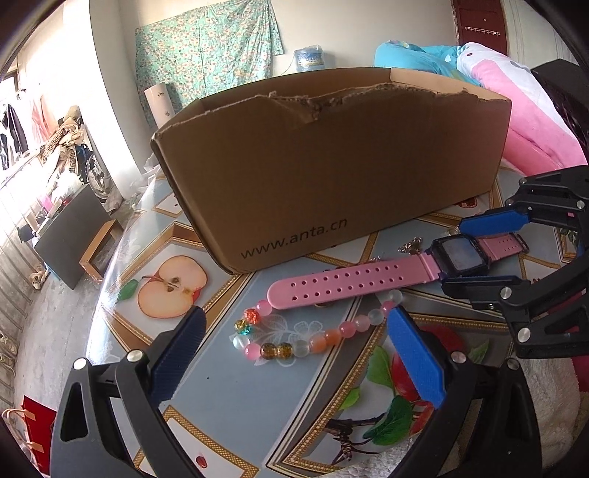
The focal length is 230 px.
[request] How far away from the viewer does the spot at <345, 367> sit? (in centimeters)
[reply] 11.1 centimeters
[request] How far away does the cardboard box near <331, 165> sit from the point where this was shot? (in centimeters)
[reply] 12.2 centimeters
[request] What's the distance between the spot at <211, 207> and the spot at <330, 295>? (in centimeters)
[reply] 8.6 centimeters
